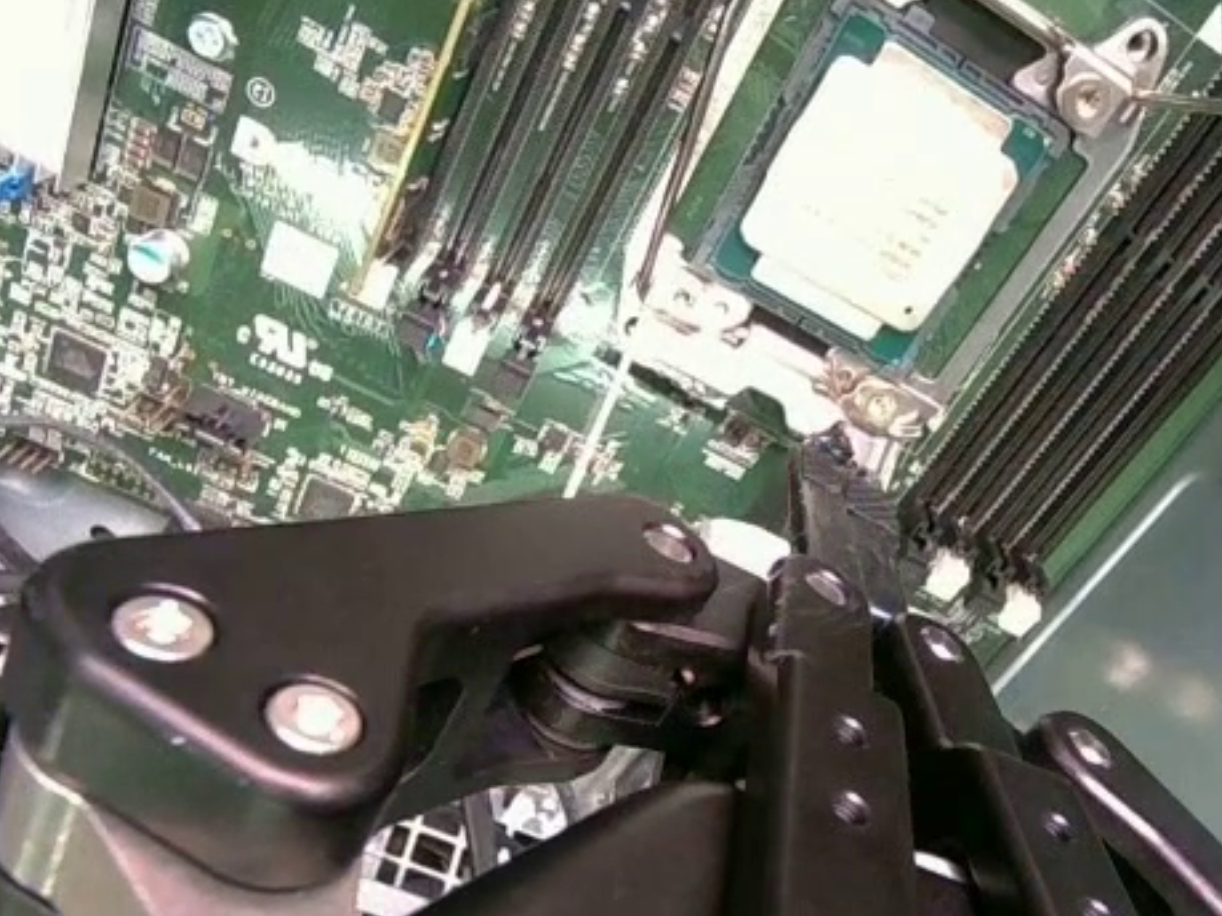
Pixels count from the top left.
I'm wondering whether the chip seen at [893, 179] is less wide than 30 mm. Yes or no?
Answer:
no
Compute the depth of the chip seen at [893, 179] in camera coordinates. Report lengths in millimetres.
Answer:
198 mm
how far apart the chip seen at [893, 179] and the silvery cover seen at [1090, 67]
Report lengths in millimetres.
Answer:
40 mm
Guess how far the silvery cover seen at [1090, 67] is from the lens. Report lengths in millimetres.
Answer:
190 mm
